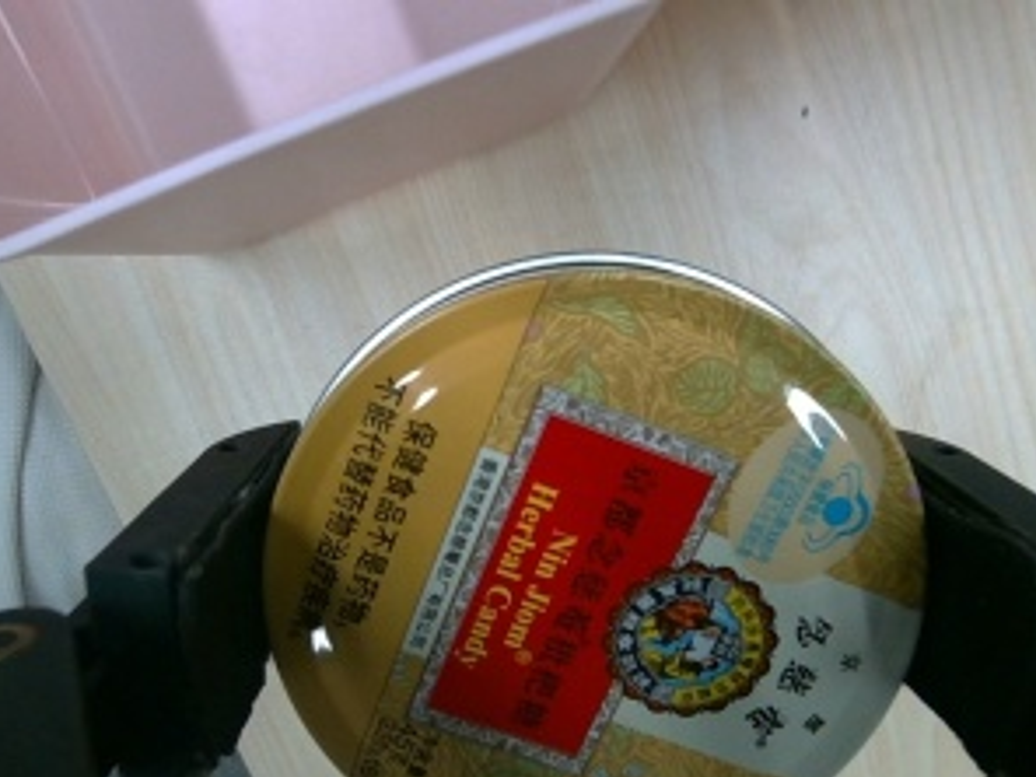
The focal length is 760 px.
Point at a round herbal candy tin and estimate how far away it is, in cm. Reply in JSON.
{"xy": [596, 551], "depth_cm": 6.7}
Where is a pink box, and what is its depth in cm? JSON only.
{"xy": [15, 131], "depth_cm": 21.2}
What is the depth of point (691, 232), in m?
0.249
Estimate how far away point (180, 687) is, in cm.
6.4
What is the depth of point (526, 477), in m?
0.066
